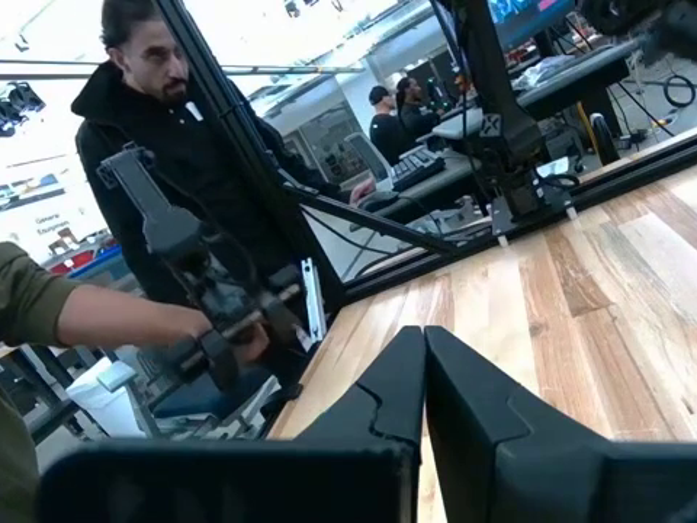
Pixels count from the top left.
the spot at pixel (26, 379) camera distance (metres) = 2.941
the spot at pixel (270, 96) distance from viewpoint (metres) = 4.708
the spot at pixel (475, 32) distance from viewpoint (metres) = 0.611
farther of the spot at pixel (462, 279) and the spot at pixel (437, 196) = spot at pixel (437, 196)
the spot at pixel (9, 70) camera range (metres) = 3.277
